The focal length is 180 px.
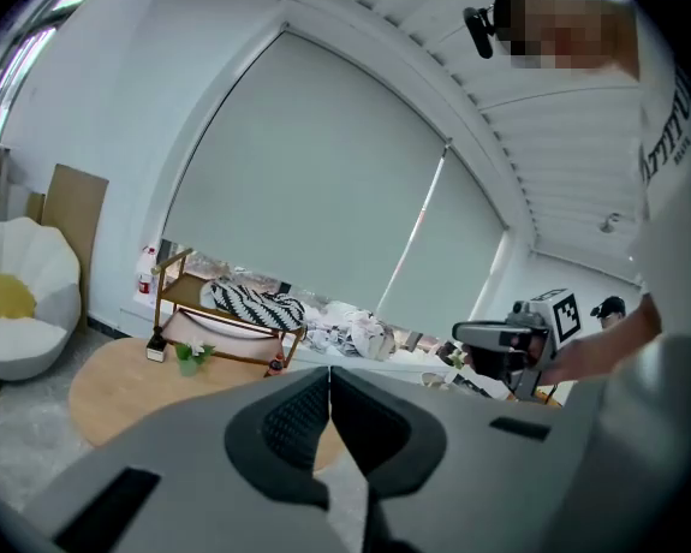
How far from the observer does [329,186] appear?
1.176 meters

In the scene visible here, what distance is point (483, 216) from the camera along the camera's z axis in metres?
1.961

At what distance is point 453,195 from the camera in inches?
65.07

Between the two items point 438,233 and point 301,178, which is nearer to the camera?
point 301,178

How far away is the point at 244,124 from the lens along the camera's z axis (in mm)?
848

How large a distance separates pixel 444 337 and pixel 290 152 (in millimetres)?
2636

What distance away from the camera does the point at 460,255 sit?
1.924m

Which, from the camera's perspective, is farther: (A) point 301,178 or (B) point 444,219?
(B) point 444,219

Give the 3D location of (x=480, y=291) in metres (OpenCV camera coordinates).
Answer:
(1.960, 0.206, 2.327)

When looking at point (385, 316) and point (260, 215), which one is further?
point (385, 316)

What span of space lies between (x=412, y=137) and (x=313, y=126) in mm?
871

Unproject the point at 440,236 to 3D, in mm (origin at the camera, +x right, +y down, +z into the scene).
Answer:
(955, -405, 1706)

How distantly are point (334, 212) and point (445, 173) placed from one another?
1.234 meters

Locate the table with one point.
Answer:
(114, 388)

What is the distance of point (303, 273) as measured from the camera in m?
1.268

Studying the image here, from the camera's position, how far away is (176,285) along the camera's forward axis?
0.634 metres

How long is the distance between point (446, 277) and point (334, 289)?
1.316 m

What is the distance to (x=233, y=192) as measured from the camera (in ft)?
3.111
